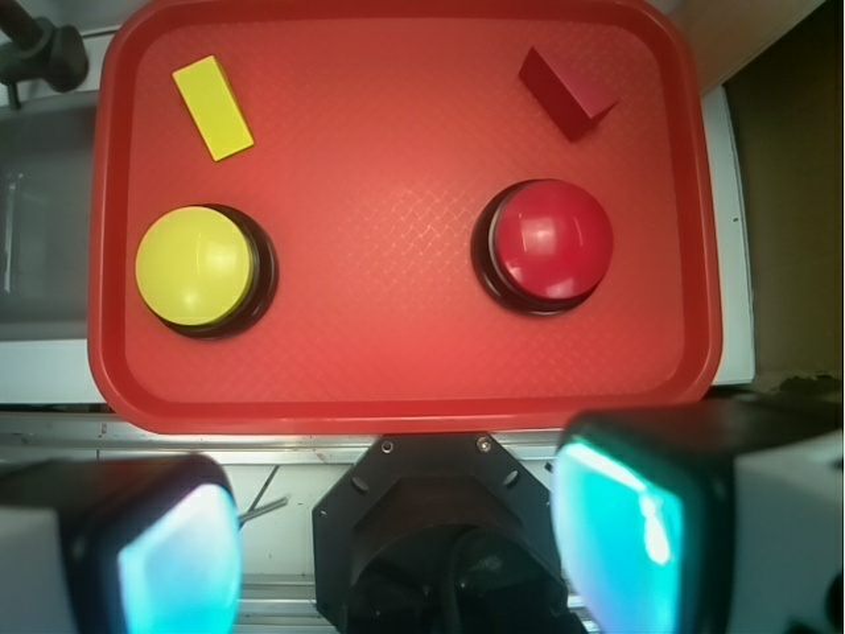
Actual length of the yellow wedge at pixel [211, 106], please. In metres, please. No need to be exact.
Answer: 0.07 metres
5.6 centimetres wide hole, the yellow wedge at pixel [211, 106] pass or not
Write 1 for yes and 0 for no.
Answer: 1
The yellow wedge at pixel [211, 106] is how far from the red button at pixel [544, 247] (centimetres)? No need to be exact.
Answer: 24 centimetres
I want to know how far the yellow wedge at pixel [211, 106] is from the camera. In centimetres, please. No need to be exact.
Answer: 29 centimetres
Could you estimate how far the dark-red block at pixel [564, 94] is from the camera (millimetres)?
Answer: 274 millimetres
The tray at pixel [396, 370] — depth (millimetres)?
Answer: 283 millimetres
